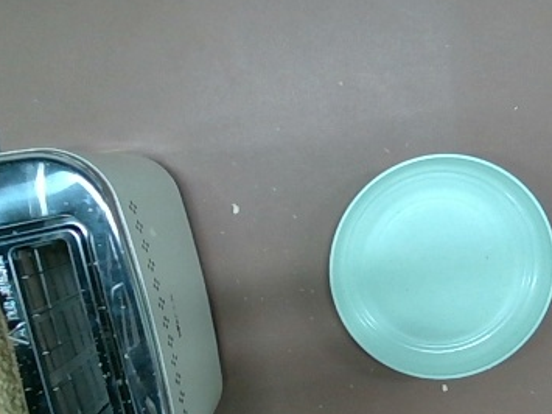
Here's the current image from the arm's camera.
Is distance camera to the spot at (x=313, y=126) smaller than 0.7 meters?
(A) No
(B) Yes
(B) Yes

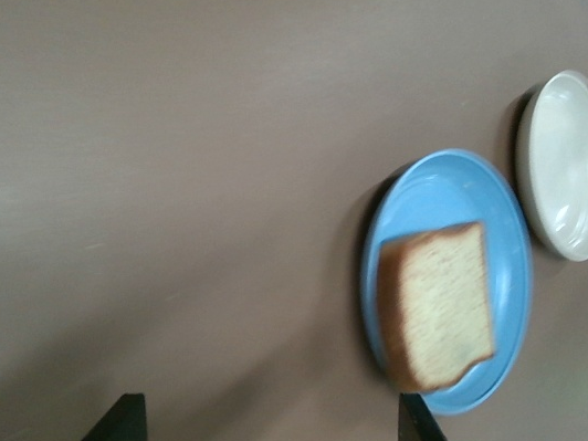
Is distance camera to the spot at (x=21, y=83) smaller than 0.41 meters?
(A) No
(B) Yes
(B) Yes

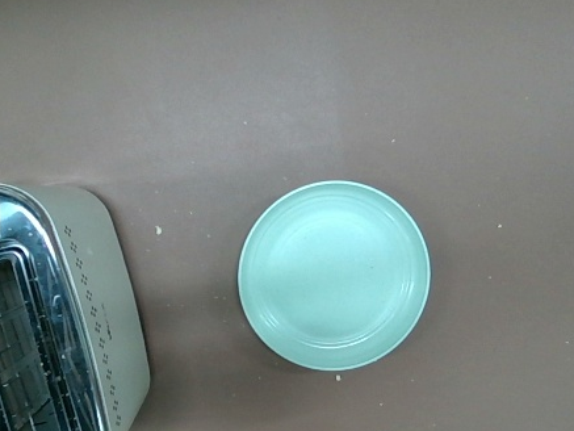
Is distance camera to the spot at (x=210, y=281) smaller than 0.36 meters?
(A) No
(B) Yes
(A) No

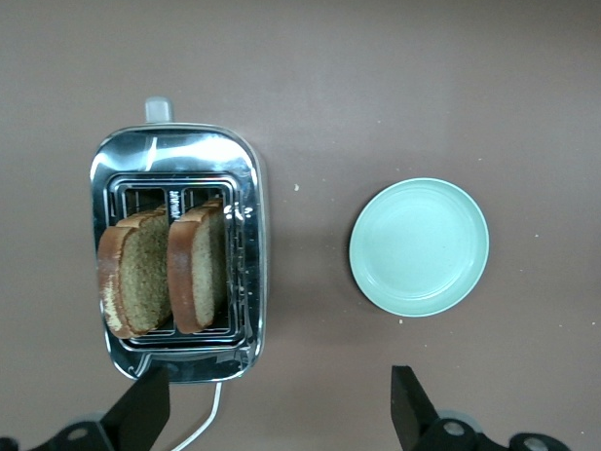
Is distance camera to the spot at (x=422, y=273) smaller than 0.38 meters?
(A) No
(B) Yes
(A) No

